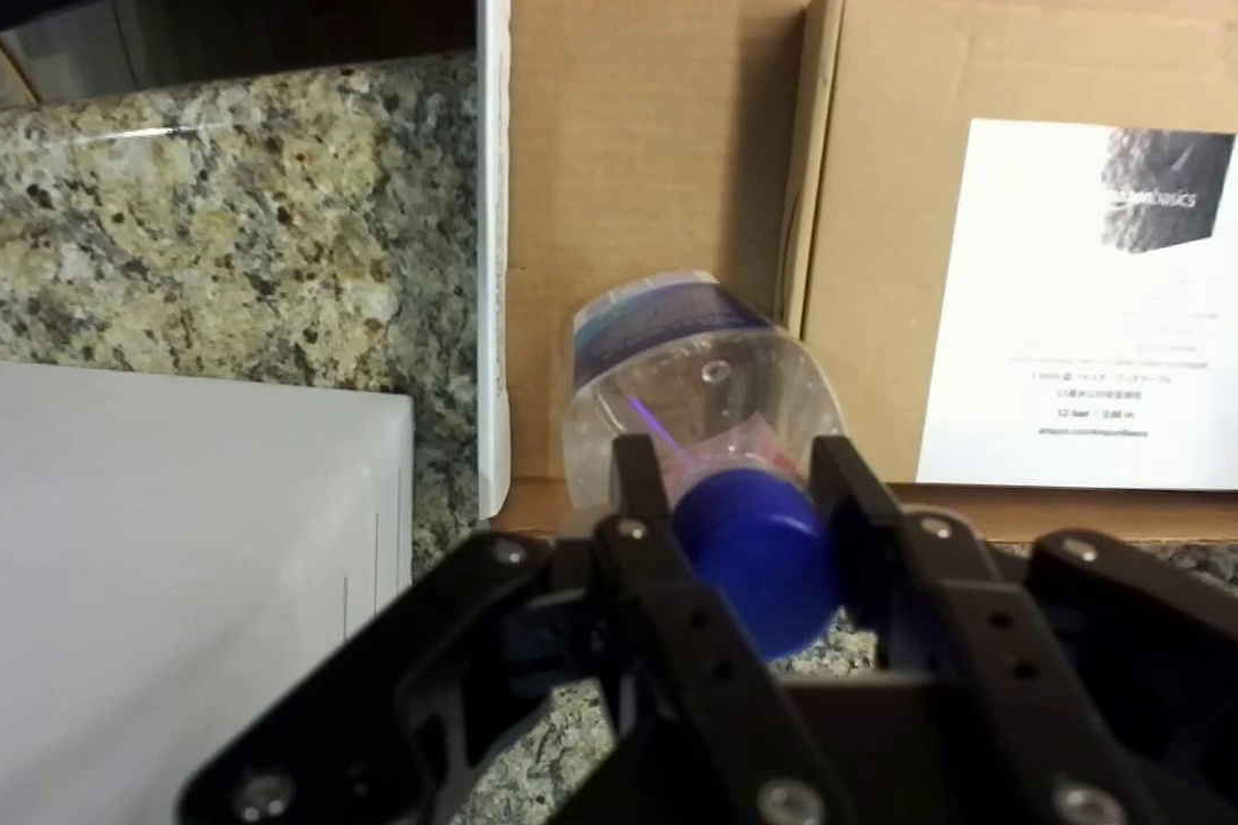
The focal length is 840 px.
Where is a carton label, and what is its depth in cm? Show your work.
Location: (1129, 227)
Opposite edges: (1108, 486), (1128, 128)
Span in pixels = sqrt((1128 - 1108)^2 + (486 - 128)^2) = 359 px
Actual span: about 12.7 cm
Depth = focal length * actual span / span in pixels = 840 * 12.7 / 359 = 29.7 cm
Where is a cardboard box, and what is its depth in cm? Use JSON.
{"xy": [951, 87], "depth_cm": 27.0}
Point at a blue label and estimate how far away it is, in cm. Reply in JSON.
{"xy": [676, 311], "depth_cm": 21.6}
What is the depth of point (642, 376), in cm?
19.6
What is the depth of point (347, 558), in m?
0.210
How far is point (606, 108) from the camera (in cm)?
29.0
